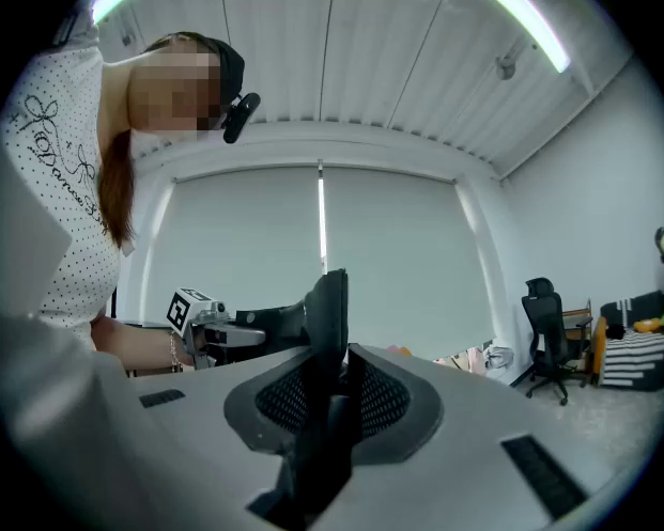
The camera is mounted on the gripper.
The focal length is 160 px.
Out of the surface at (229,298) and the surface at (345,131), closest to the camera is the surface at (229,298).
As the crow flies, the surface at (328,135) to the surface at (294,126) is 0.4 m.
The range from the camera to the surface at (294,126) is 1.3 m.
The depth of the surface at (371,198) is 1.5 m.
